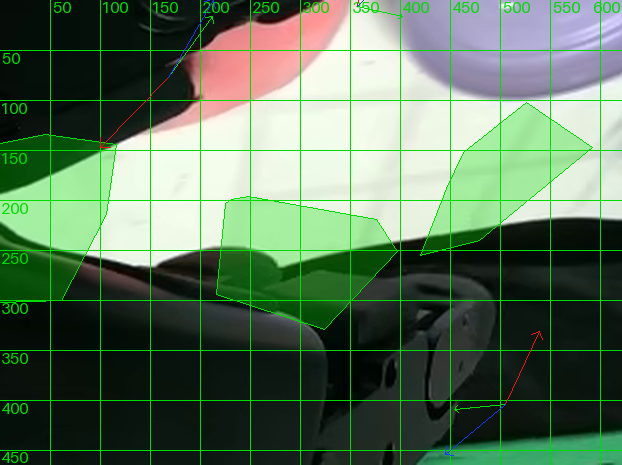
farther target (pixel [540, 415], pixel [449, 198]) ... pixel [540, 415]
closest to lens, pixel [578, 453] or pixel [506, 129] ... pixel [506, 129]
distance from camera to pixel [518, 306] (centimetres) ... 92.1
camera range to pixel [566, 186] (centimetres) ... 57.6
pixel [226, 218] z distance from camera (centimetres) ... 52.0
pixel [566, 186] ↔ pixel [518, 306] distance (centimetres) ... 36.8
